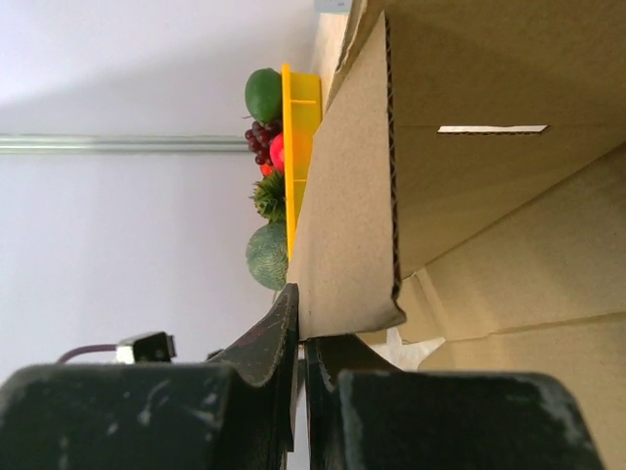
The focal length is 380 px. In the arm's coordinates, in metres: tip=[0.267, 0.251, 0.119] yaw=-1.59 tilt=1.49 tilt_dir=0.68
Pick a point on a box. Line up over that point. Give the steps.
Box: pixel (505, 222)
Where the gripper would land: (533, 286)
Offset right in the image ≈ -0.017 m
Offset up in the image ≈ 0.028 m
Image right, in the arm's axes = (cos(yaw), sin(yaw)) = (cos(-1.59), sin(-1.59)) = (-0.019, -1.000)
Image up, in the arm's axes = (-sin(yaw), cos(yaw)) = (1.000, -0.019)
Move = offset right × image right + offset up × image up = -0.017 × (-0.019, -1.000) + 0.028 × (1.000, -0.019) = (0.028, 0.016) m
New position = tip + move = (0.267, 0.251) + (0.028, 0.016) = (0.295, 0.267) m
Length of the move = √(0.028² + 0.016²) = 0.032 m
Lined up to begin with (within 0.02 m)? 0.032 ≥ 0.02, so no
